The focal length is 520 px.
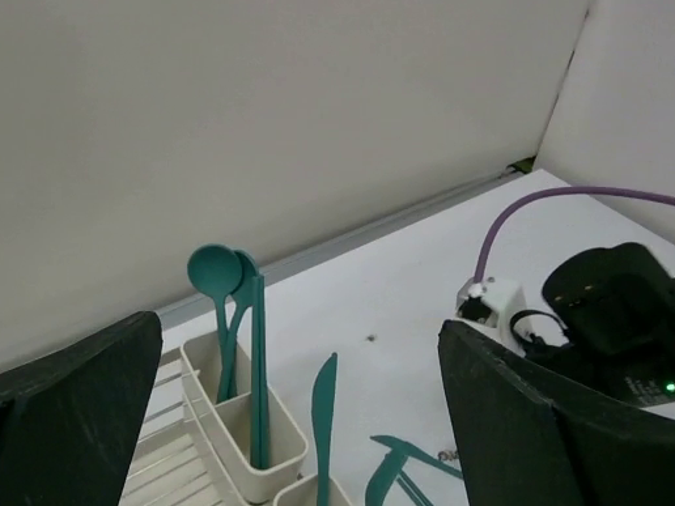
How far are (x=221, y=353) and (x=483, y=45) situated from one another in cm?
57.5

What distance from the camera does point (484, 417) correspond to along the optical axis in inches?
4.32

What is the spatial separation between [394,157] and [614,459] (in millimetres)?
722

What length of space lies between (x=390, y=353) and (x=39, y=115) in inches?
17.40

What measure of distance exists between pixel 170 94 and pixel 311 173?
0.745 ft

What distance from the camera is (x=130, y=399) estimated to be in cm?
12.6

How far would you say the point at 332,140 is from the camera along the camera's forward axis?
0.672 metres

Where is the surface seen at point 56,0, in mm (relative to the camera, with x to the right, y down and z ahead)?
(-225, -203, 406)

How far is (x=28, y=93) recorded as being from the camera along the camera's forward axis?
1.417 feet

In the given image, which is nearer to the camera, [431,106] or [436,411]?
[436,411]

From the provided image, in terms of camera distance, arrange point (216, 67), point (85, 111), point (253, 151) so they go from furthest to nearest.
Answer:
1. point (253, 151)
2. point (216, 67)
3. point (85, 111)

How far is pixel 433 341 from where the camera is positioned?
25.02 inches

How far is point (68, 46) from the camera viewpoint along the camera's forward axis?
1.410ft

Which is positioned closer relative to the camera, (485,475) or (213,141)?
(485,475)

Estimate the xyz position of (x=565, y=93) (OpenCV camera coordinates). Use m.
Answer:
(0.389, -0.272, 0.895)

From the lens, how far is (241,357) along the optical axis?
0.392m

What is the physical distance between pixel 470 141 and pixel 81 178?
1.945ft

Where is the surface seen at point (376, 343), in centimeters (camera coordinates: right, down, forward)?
(4.7, 11.0, 62.7)

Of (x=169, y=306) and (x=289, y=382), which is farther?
(x=169, y=306)

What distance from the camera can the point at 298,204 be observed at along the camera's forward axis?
2.320 feet

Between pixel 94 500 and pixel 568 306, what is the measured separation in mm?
321

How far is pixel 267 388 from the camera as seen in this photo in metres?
0.365

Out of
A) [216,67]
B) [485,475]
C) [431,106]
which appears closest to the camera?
[485,475]
